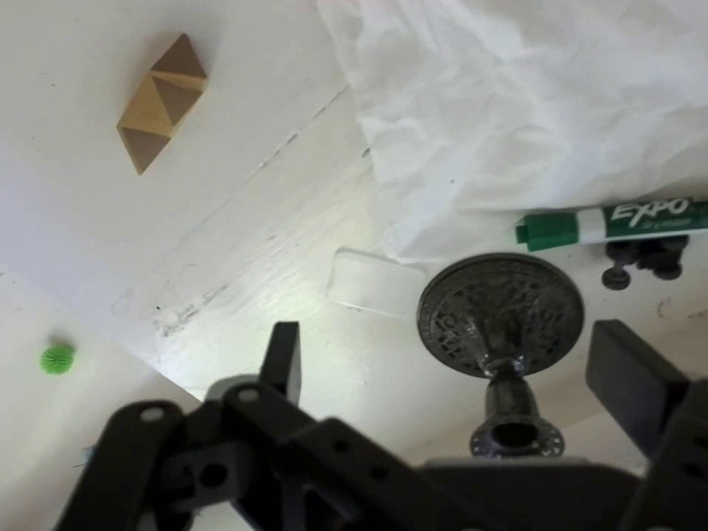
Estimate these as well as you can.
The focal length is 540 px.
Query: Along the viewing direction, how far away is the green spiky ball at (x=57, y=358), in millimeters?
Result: About 761 mm
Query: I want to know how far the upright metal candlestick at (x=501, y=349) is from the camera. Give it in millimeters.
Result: About 288 mm
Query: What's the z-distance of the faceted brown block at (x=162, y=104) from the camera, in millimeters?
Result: About 247 mm
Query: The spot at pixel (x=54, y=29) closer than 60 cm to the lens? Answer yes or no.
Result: Yes
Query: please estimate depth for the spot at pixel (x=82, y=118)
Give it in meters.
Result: About 0.27 m
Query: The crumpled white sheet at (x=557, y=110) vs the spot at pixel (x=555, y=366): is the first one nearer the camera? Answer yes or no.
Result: Yes
